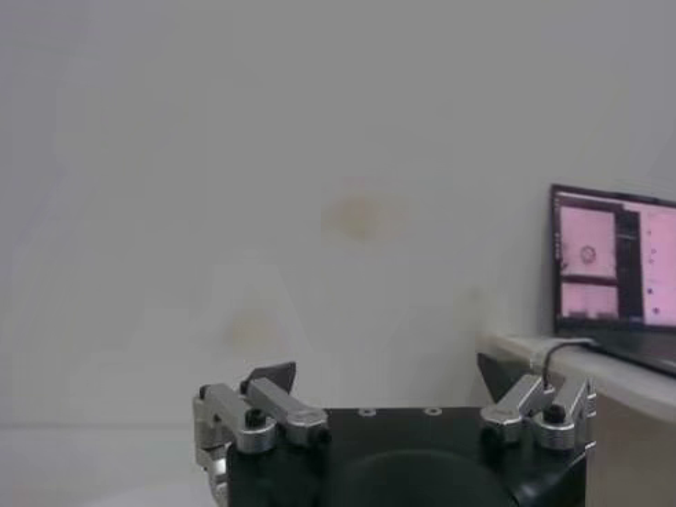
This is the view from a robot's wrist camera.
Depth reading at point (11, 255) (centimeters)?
62.2 cm

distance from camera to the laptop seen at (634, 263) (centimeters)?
74.5 cm

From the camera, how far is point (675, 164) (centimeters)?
78.9 cm

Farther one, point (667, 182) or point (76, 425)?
point (667, 182)

